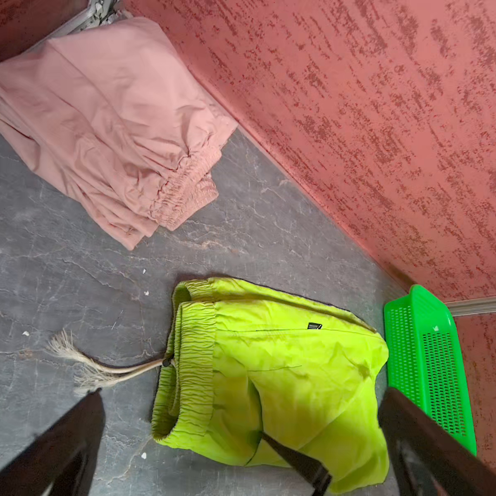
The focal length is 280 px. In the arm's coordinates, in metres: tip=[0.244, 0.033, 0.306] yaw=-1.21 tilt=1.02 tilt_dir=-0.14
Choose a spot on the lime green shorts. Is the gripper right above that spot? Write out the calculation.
Lime green shorts: at (280, 360)
Going straight down, the gripper lands at: (76, 380)
Offset right in the picture: about 0.299 m
Offset up in the picture: about 0.019 m
Picture right, in the arm's axes = (cos(yaw), sin(yaw)) = (cos(-1.21), sin(-1.21)) = (0.353, -0.936)
Picture up, in the arm's axes = (-sin(yaw), cos(yaw)) = (0.936, 0.353)
Move = offset right * picture right + offset up * picture up = 0.299 * (0.353, -0.936) + 0.019 * (0.936, 0.353) = (0.123, -0.273) m
Target = tip + move = (0.244, 0.033) + (0.123, -0.273) = (0.367, -0.240) m
Length of the move = sqrt(0.123^2 + (-0.273)^2) = 0.299 m
Lined up (within 0.02 m)? 0.299 >= 0.02, so no
